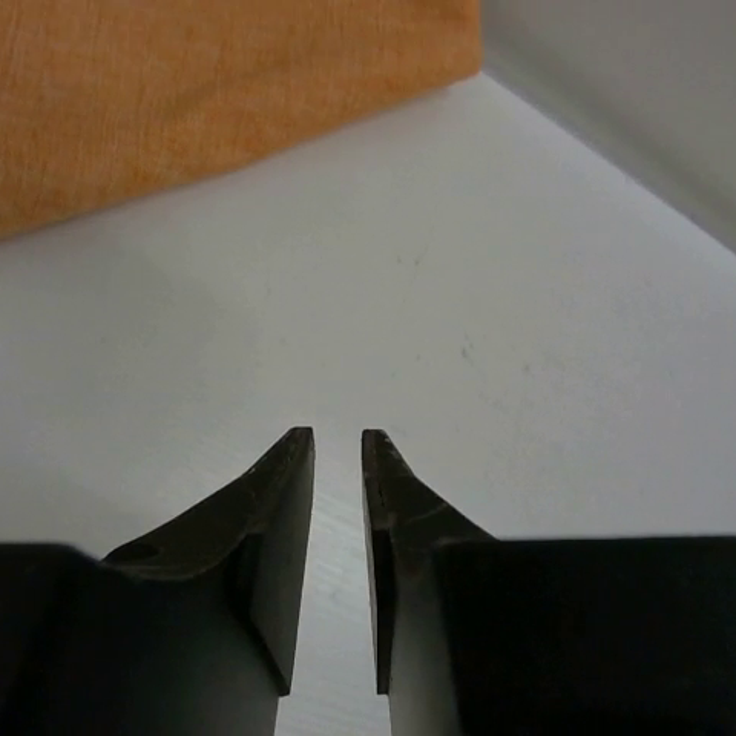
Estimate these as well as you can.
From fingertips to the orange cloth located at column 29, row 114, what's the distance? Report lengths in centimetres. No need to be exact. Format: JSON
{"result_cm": 21}

